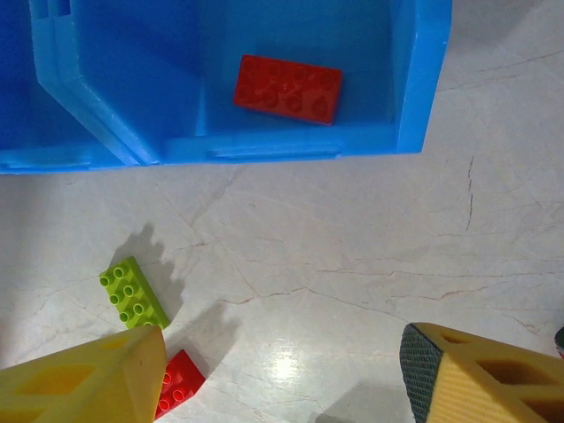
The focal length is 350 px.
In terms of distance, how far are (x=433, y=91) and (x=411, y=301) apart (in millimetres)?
148

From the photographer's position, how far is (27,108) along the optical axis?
0.908ft

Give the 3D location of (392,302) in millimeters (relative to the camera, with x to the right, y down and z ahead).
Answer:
(74, 62, 235)

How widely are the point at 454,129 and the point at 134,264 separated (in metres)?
0.250

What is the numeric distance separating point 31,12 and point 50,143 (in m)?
0.159

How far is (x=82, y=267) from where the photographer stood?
29.3cm

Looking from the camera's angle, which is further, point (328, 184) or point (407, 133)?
point (328, 184)

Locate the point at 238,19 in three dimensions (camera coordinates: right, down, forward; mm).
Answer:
(-29, -130, 233)

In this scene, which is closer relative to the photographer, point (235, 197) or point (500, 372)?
point (500, 372)

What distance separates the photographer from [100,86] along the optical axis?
0.152 metres

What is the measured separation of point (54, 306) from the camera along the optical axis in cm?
30.5

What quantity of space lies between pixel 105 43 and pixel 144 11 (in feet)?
0.135

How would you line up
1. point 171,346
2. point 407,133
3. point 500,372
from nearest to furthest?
point 500,372, point 407,133, point 171,346

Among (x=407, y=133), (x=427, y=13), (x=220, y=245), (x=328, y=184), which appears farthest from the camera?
(x=220, y=245)

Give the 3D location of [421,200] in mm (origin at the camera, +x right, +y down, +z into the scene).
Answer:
(89, -7, 223)

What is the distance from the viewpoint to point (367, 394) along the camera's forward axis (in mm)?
246

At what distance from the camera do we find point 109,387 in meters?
0.065

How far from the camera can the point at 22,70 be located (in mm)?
273

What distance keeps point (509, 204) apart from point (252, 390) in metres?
0.223

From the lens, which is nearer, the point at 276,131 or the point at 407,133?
the point at 407,133

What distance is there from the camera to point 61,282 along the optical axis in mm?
300

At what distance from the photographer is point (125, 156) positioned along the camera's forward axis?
19.6 centimetres
